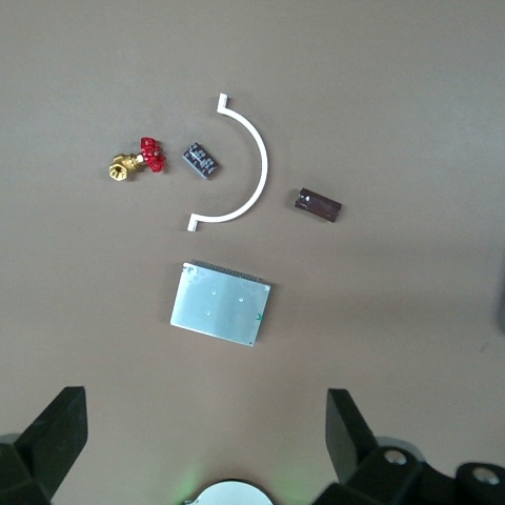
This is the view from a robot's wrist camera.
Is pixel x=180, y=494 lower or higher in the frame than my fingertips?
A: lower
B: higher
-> A
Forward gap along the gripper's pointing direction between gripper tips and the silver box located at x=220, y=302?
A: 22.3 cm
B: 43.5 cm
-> B
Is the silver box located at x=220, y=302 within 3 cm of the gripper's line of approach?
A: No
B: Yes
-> A
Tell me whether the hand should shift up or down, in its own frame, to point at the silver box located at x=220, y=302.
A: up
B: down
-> B
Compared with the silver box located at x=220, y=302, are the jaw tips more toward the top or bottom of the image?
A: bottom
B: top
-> A
